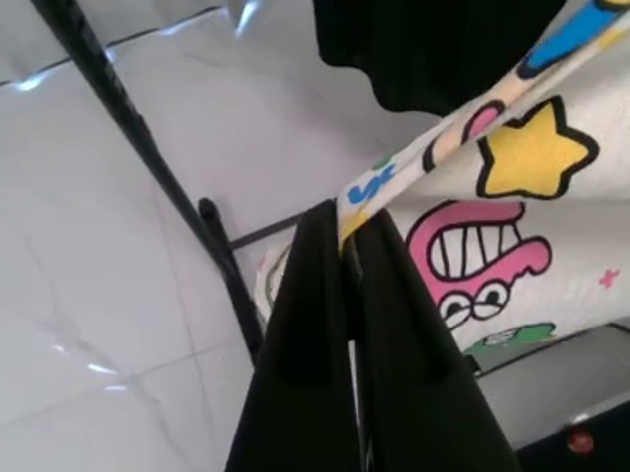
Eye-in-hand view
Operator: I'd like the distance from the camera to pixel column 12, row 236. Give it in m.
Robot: 1.208 meters
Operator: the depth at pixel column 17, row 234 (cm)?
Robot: 120.9 centimeters
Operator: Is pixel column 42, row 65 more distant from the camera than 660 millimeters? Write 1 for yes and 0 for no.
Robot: 1
